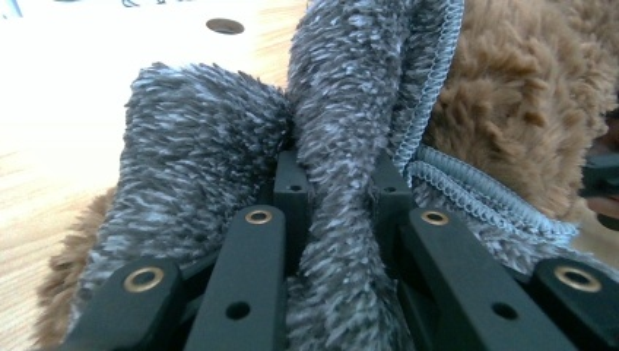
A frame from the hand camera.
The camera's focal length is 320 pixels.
The depth of the plush at <526, 110> is 4.6 inches.
The depth of the point at <497, 199> is 4.3 inches.
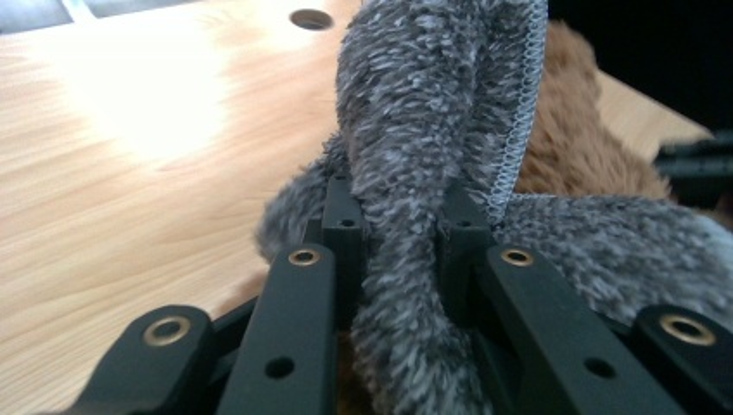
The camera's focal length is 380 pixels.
The depth of the grey cloth at <415, 104> is 3.8 inches.
The depth of the point at <151, 132> is 10.9 inches.
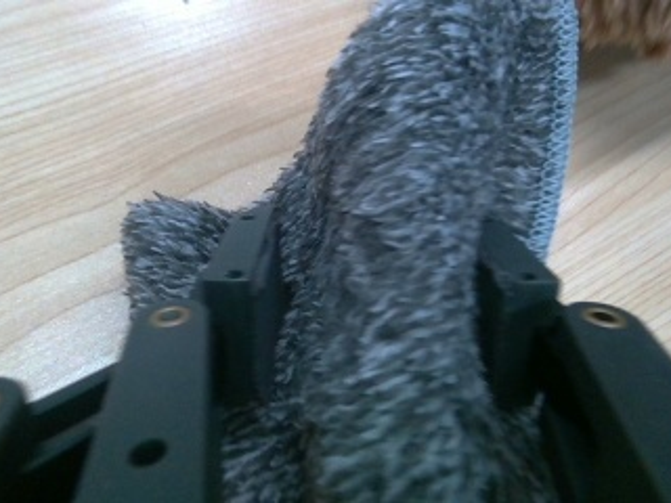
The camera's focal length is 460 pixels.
The depth of the fluffy grey cloth at <414, 210> is 3.1 inches.
The depth of the point at <87, 409> is 2.8 inches.
